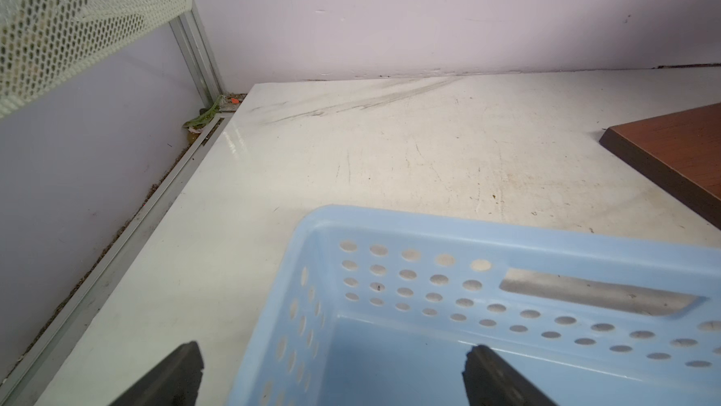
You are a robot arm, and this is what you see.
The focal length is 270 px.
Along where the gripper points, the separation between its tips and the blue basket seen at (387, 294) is 60 millimeters.
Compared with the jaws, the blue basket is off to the right.
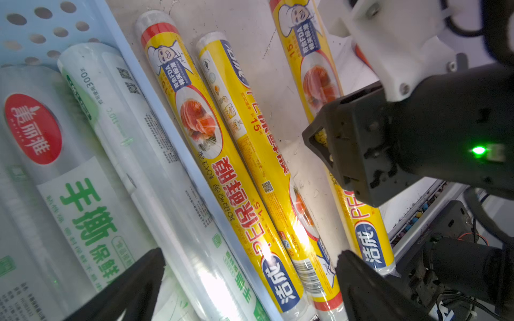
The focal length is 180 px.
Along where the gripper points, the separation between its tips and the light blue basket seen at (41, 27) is 89 millimeters.
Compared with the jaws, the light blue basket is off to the left.
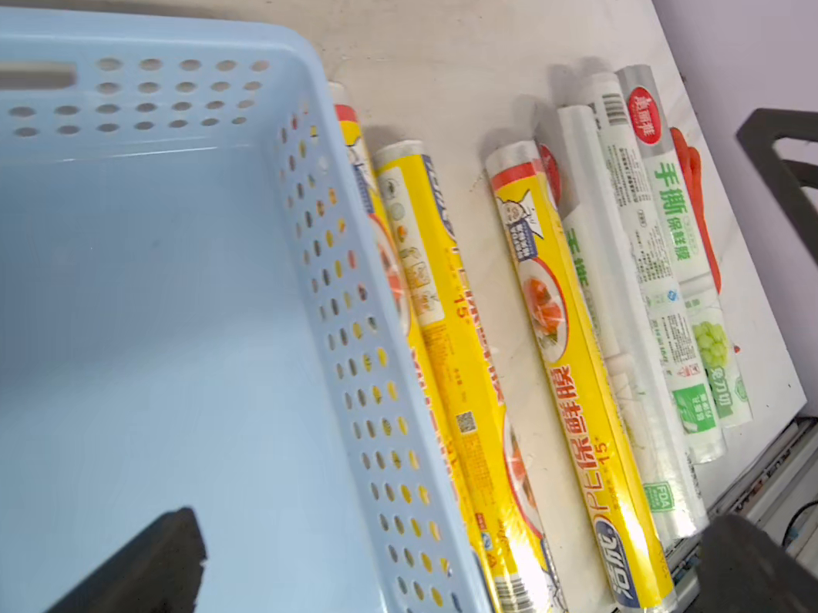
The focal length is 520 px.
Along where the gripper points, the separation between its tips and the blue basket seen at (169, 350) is 139 millimeters.
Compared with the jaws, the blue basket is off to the left.
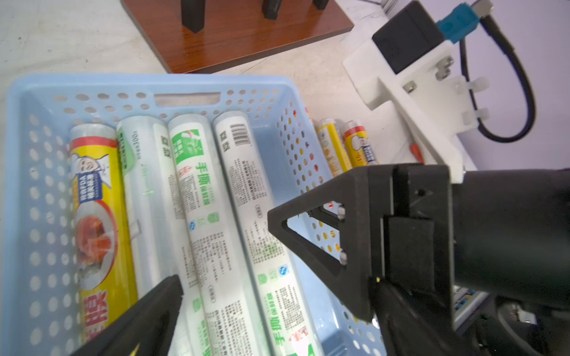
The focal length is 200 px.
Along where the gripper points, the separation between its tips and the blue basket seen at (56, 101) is 117 millimeters.
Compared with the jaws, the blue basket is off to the left.
